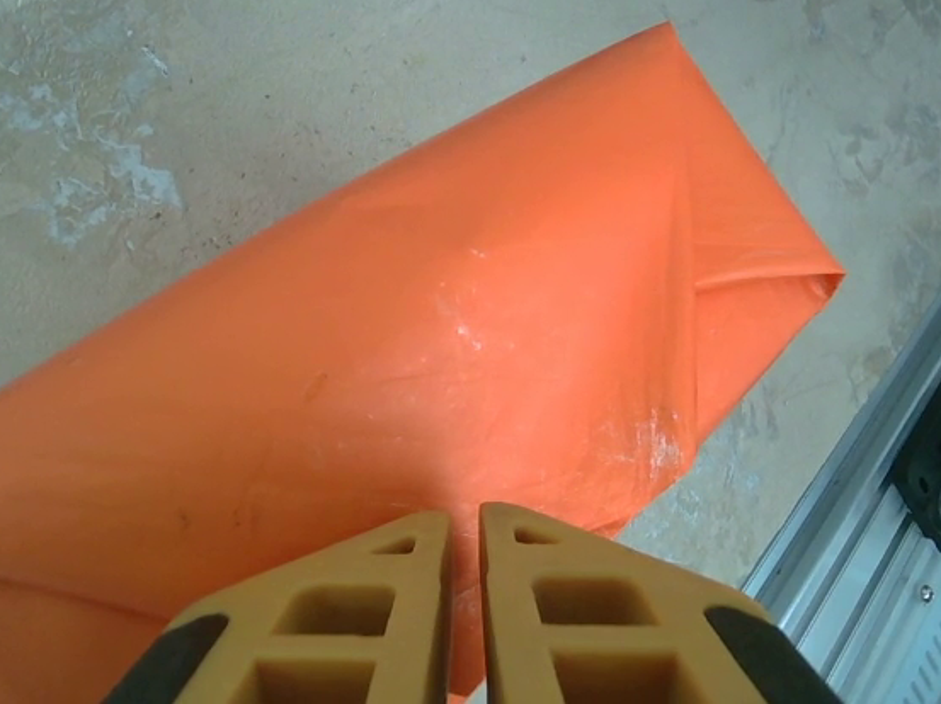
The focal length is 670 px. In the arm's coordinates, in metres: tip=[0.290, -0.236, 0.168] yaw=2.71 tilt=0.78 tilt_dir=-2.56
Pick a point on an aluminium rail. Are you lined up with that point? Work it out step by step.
Aluminium rail: pixel (921, 400)
Where the gripper would land if lowered vertically: (459, 533)
Offset right in the image ≈ 0.413 m
Offset up in the image ≈ 0.026 m
Image right, in the arm's axes = (cos(yaw), sin(yaw)) = (cos(2.71), sin(2.71)) = (-0.908, 0.418)
Image up, in the arm's axes = (-sin(yaw), cos(yaw)) = (-0.418, -0.908)
Move = offset right × image right + offset up × image up = 0.413 × (-0.908, 0.418) + 0.026 × (-0.418, -0.908) = (-0.386, 0.149) m
Target = tip + move = (0.290, -0.236) + (-0.386, 0.149) = (-0.096, -0.087) m
Distance to move = √((-0.386)² + 0.149²) = 0.414 m
Lined up (within 0.02 m)? 0.414 ≥ 0.02, so no
